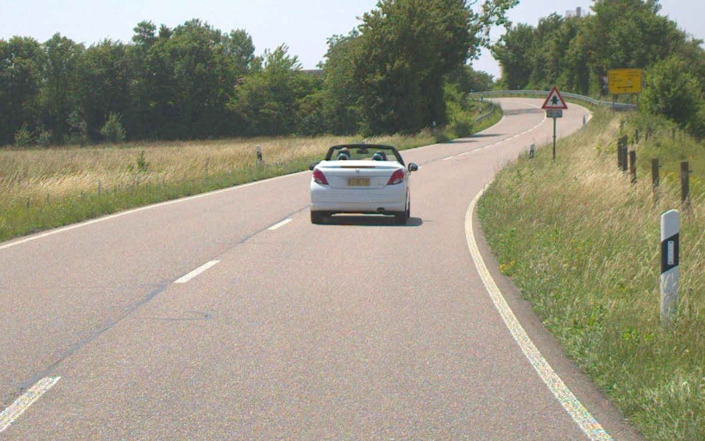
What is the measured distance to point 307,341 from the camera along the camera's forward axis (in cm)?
1549

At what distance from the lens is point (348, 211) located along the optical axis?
34.8m

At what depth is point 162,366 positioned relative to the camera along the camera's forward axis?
13667 millimetres

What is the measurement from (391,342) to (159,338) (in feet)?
5.81

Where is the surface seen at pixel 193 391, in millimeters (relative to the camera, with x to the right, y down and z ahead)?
(-971, 1038, 12473)

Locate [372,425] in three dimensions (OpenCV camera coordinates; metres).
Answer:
(0.11, 1.10, 11.09)

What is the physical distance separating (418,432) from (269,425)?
82cm

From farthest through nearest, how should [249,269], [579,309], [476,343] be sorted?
[249,269] > [579,309] > [476,343]

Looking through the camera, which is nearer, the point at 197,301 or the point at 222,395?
the point at 222,395

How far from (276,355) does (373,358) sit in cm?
70

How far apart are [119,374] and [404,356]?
2.28 m

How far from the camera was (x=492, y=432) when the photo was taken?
1088cm

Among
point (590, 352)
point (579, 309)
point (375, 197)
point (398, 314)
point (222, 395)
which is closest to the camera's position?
point (222, 395)

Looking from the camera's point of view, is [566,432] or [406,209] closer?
[566,432]

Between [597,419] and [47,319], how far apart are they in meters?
6.88

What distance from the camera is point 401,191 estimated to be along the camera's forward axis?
112 feet

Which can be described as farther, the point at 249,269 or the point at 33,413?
the point at 249,269

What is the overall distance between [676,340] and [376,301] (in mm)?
6463

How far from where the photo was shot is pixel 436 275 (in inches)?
892

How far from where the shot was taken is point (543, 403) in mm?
12095

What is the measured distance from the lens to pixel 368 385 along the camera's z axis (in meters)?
12.9

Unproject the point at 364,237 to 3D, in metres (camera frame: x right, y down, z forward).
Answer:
(0.18, 0.26, 30.18)

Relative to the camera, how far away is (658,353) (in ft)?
40.6
